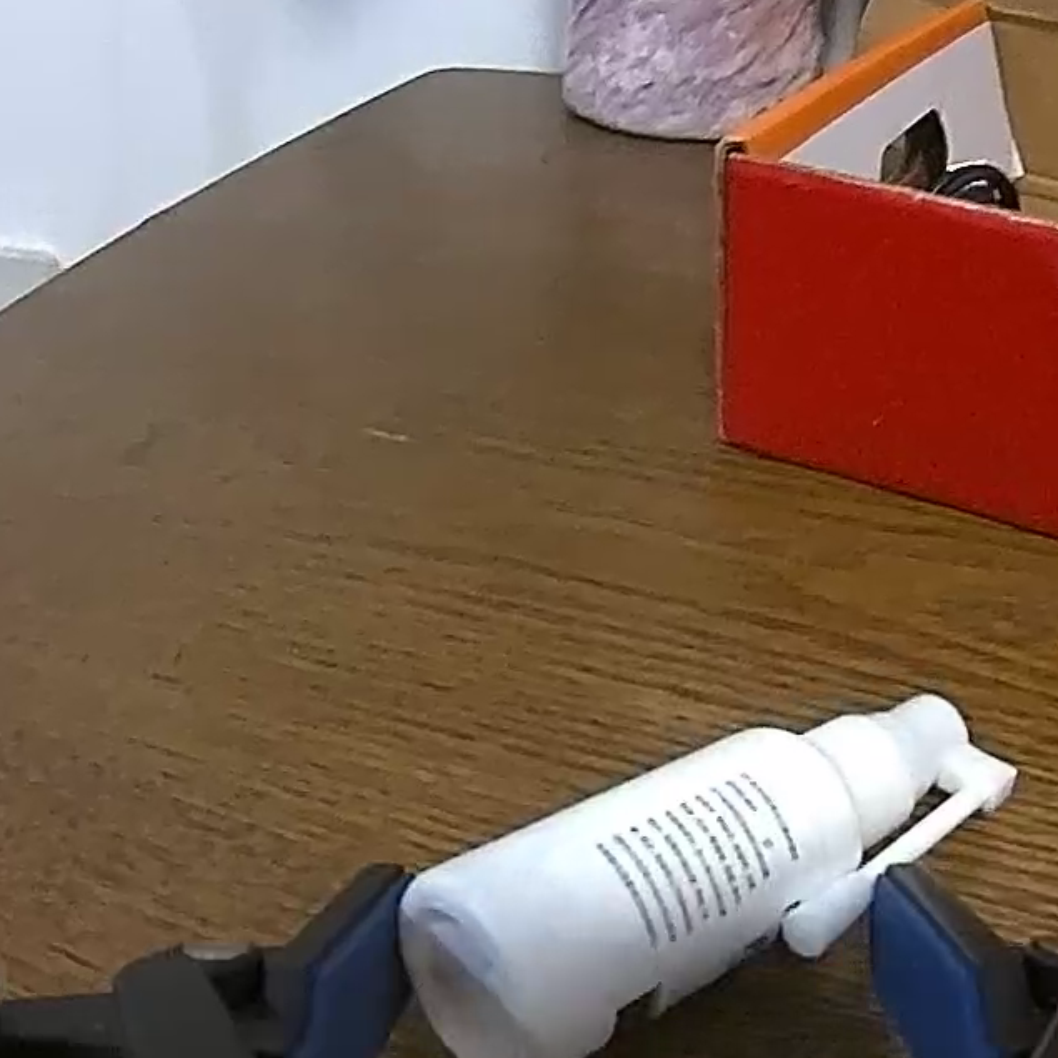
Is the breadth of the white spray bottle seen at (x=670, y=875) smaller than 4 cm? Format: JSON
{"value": true}
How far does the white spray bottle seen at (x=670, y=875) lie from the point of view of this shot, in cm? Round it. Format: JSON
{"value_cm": 14}
